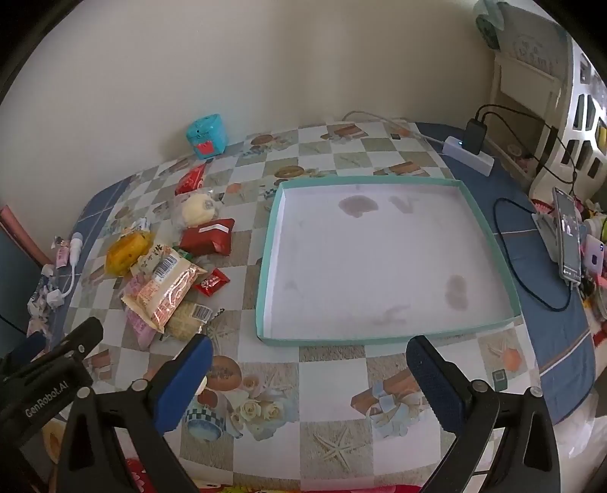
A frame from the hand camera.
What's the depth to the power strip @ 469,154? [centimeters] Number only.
35.0
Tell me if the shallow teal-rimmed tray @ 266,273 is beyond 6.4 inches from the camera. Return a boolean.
true
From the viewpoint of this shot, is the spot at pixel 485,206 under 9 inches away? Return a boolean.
false
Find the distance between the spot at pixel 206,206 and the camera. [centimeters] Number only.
32.9
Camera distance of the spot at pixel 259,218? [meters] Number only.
0.341
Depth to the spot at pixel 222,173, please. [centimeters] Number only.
43.2
